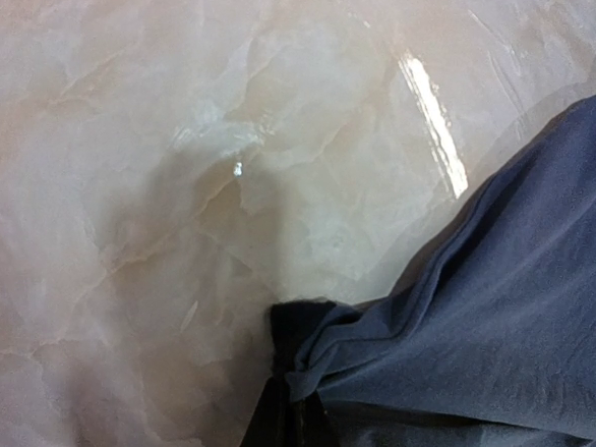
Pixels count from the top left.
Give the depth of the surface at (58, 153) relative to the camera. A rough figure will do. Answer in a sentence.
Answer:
The distance between the lens and the surface at (58, 153) is 3 inches.
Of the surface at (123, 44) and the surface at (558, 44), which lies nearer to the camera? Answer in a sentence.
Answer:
Comparing the surface at (123, 44) with the surface at (558, 44), the nearer to the camera is the surface at (123, 44).
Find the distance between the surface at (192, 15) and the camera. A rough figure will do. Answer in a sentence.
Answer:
As far as I can tell, the surface at (192, 15) is 3 inches from the camera.
